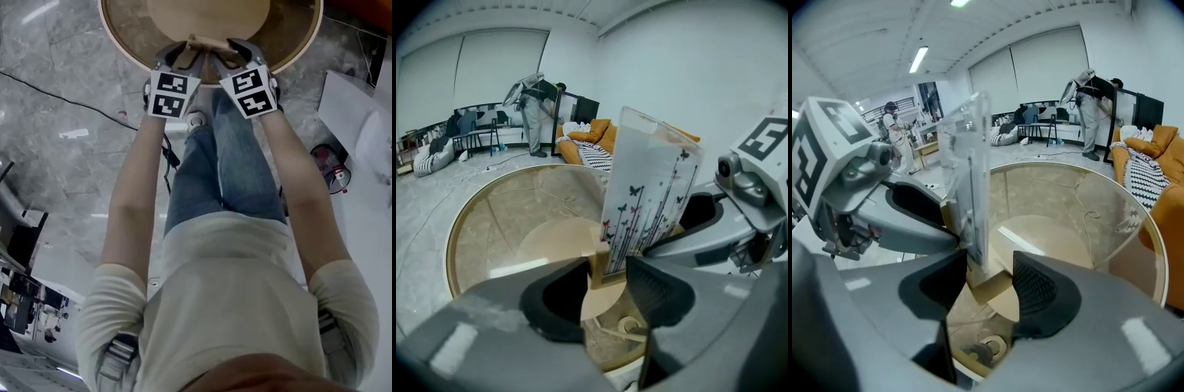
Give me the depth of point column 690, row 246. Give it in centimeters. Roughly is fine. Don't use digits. seven centimetres
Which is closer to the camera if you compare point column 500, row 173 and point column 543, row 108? point column 500, row 173
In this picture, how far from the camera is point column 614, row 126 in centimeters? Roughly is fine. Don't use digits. one hundred twenty-five centimetres
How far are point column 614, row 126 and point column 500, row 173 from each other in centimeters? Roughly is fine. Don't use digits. one hundred forty-seven centimetres
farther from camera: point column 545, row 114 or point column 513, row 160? point column 545, row 114
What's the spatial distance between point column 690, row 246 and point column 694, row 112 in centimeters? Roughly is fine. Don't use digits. one hundred twelve centimetres
